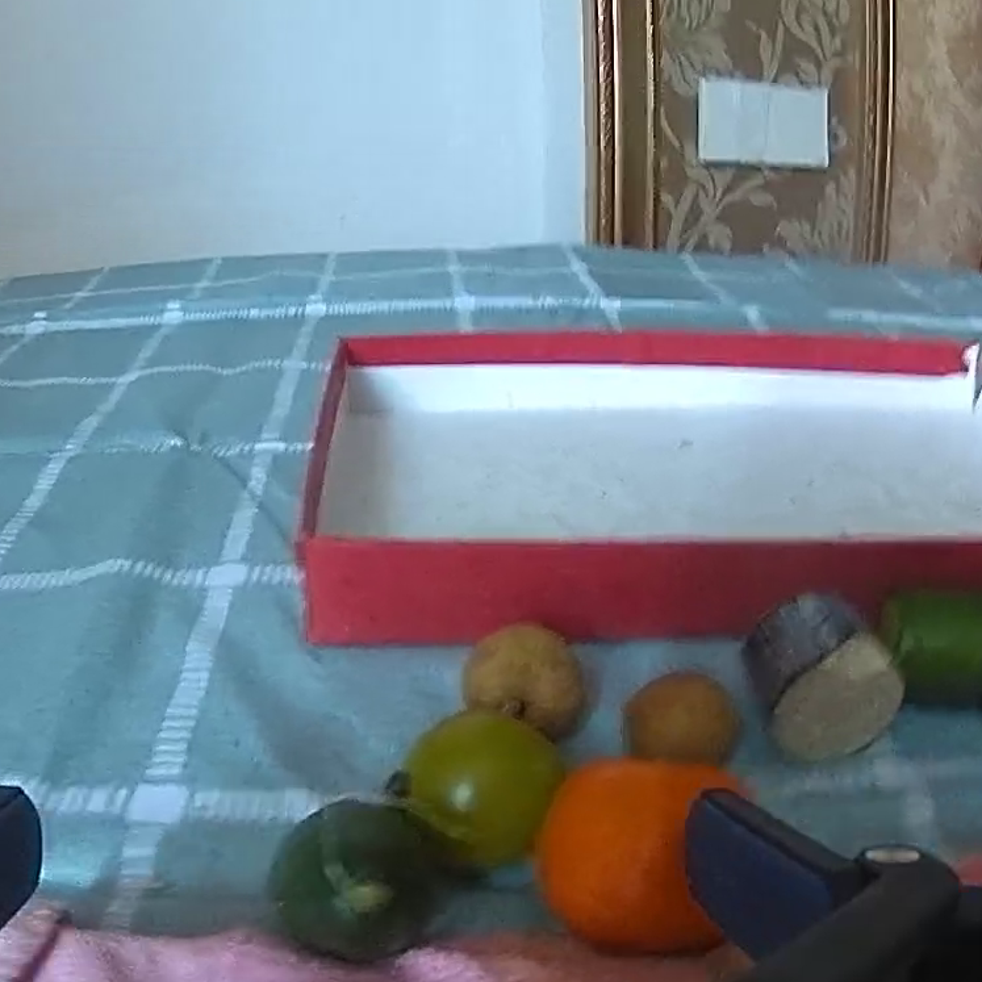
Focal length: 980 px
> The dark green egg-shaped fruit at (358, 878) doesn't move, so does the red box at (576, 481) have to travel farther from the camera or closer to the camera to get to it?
closer
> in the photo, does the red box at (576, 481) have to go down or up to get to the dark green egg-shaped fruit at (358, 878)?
down
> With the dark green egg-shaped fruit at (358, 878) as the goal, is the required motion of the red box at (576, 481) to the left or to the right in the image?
left
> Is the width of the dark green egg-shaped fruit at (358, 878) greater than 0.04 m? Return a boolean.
false
